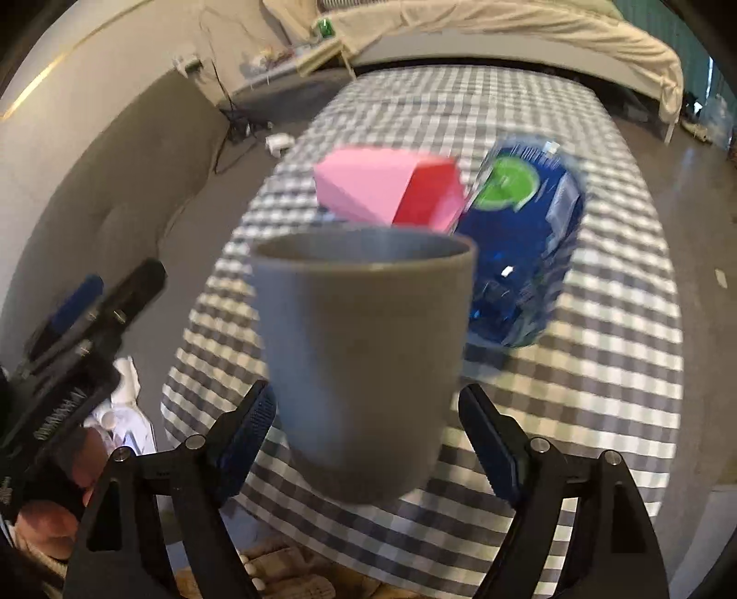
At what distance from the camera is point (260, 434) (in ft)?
0.301

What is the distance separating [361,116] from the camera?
0.278m

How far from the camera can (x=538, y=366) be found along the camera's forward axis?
12.6 centimetres

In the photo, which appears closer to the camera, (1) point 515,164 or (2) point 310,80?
(1) point 515,164

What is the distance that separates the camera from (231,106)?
75.1cm

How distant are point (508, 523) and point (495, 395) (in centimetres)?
6.9

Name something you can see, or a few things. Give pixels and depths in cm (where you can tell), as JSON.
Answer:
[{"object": "checkered table", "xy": [599, 392], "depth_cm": 10.8}, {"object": "grey cup", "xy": [364, 360]}]

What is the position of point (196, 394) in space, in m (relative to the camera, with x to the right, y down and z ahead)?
(-0.132, 0.065, 0.182)

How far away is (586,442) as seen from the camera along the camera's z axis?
0.101 m

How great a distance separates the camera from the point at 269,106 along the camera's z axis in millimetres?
745

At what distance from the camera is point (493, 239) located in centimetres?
9.7

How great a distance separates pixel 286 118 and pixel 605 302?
3.300 feet

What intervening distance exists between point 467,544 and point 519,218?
15.2 centimetres

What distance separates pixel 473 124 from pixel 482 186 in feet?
0.575

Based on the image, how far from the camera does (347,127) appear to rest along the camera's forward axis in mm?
273

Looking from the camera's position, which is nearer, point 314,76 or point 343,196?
point 343,196

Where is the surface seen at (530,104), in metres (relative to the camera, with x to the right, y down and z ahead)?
(0.182, -0.231, 0.218)

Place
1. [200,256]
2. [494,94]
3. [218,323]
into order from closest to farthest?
[218,323] → [494,94] → [200,256]
